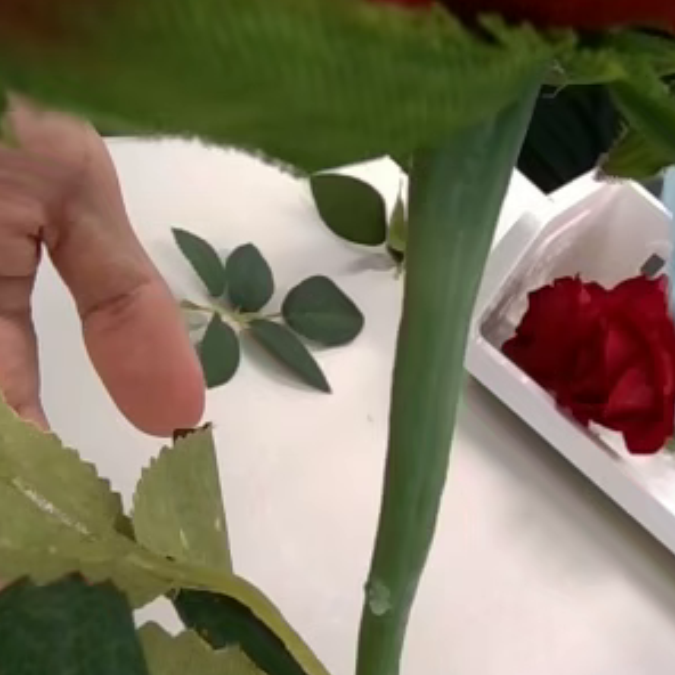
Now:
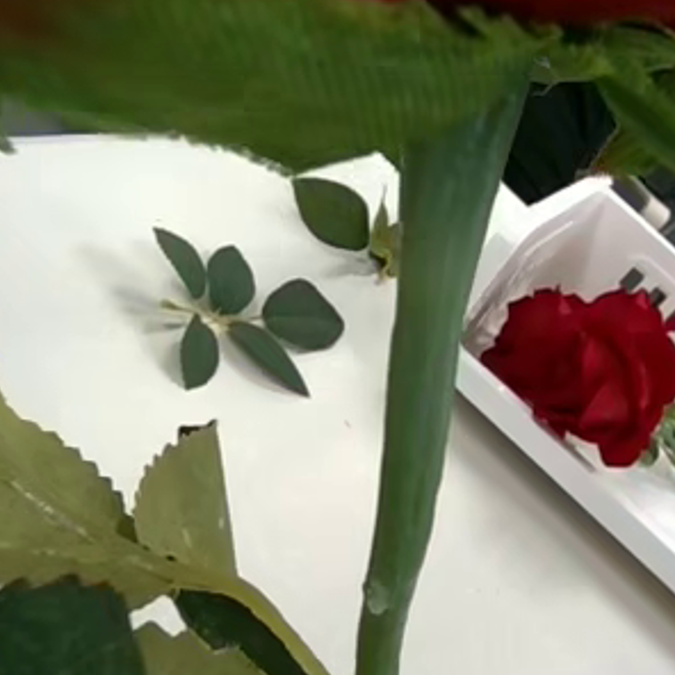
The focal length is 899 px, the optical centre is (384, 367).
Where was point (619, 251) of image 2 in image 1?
[638, 238]
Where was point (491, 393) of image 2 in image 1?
[513, 383]
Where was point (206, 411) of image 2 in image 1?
[228, 409]
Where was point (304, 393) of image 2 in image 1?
[325, 389]
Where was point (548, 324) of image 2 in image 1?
[568, 313]
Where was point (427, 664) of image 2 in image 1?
[455, 657]
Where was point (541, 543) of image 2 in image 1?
[567, 533]
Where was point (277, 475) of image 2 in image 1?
[300, 471]
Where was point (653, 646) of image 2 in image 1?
out of view
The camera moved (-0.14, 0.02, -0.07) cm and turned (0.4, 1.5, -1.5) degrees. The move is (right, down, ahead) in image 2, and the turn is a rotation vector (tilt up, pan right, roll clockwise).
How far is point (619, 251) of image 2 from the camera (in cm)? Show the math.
Match in image 1: (638, 238)
Lens distortion: small
Corrected for the turn = (638, 238) rotated by (-0.4, -1.5, 1.5) degrees = (616, 252)
Disparity in x = 616 - 619 = -3 px, too small to triangulate
Depth by eye ≈ 75.5 cm
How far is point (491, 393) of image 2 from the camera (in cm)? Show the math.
Match in image 1: (513, 383)
Lens distortion: small
Corrected for the turn = (513, 383) rotated by (-0.4, -1.5, 1.5) degrees = (489, 392)
Disparity in x = 489 - 491 = -2 px, too small to triangulate
Depth by eye ≈ 56.2 cm
